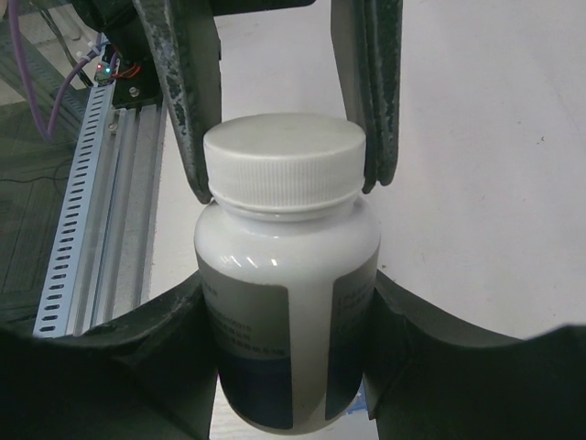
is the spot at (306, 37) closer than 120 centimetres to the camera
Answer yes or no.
yes

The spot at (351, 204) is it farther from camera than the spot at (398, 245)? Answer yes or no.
no

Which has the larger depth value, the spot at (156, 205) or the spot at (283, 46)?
the spot at (283, 46)

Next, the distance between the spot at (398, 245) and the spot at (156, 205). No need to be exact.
about 26 centimetres

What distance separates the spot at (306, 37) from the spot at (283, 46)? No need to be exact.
about 3 centimetres

